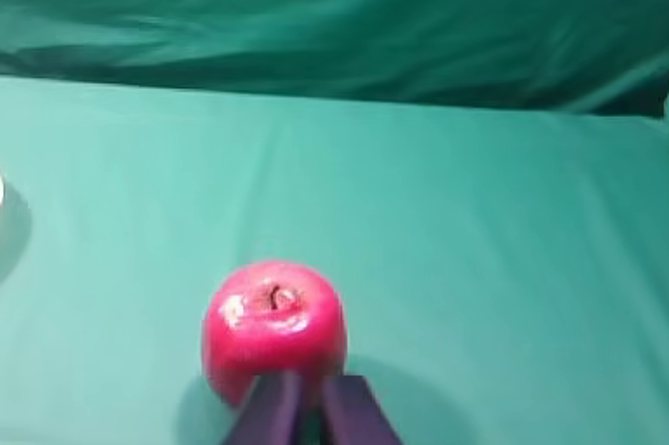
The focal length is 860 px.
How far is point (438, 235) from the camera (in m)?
0.560
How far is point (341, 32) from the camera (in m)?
0.724
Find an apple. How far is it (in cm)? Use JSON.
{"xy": [277, 317], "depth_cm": 40.5}
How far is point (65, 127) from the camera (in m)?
0.676
